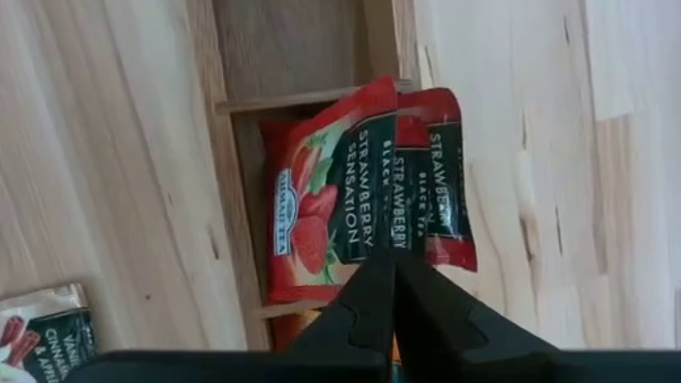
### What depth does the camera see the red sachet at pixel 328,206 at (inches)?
5.5 inches

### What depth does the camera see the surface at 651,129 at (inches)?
9.4 inches

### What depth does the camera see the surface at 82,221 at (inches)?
7.4 inches

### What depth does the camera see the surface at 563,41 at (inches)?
8.7 inches

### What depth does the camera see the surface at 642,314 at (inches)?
10.2 inches

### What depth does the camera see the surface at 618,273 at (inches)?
9.9 inches

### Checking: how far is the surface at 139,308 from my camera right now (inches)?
7.9 inches

